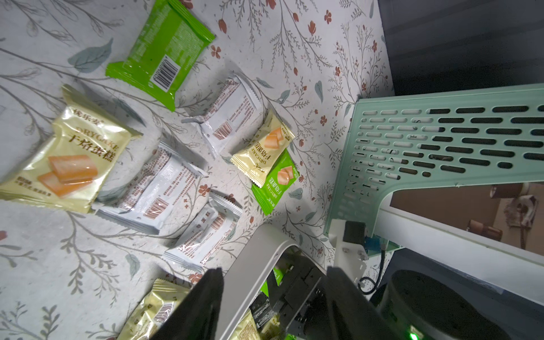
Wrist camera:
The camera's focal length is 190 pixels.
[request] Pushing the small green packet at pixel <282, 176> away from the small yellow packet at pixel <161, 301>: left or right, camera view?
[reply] right
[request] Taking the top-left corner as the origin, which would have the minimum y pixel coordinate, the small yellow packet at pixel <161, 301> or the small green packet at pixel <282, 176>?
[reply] the small green packet
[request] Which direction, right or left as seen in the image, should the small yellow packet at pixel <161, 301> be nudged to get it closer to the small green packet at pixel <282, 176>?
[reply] right
